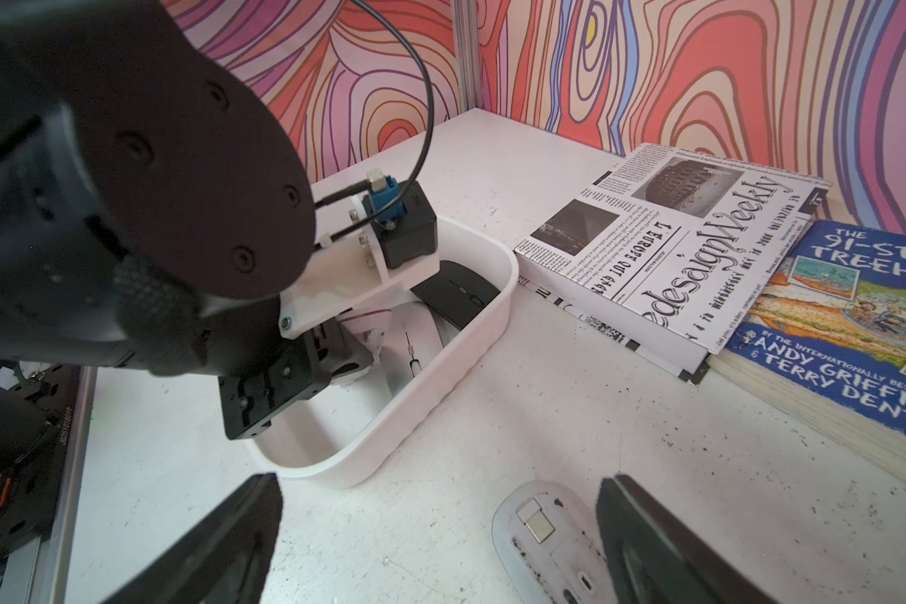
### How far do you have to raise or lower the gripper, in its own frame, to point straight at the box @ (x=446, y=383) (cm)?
Down 9.1 cm

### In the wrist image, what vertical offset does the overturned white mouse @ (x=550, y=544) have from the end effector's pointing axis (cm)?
Down 13.3 cm

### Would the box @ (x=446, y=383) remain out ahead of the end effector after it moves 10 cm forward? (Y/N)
Y

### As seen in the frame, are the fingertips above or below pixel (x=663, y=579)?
Above

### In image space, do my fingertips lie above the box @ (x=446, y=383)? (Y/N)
N

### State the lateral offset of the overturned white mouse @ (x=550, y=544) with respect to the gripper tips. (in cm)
Right 6.4 cm

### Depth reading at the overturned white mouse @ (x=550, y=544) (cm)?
21.1 cm

